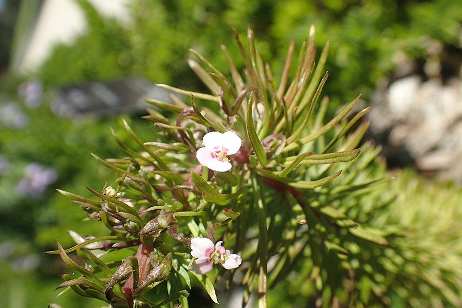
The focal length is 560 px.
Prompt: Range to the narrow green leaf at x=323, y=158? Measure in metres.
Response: 0.134 m

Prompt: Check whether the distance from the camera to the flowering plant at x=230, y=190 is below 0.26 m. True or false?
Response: True

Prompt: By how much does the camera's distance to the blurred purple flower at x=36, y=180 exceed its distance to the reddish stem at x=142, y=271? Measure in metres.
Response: 0.329 m

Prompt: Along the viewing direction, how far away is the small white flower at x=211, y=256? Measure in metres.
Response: 0.124 m

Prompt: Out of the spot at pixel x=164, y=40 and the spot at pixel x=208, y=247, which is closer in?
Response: The spot at pixel x=208, y=247

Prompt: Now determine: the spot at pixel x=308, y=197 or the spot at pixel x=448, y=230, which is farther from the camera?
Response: The spot at pixel x=448, y=230

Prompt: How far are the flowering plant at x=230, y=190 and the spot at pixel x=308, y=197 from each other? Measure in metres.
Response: 0.027 m

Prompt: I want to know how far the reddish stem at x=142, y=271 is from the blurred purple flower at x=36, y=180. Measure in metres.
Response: 0.356 m

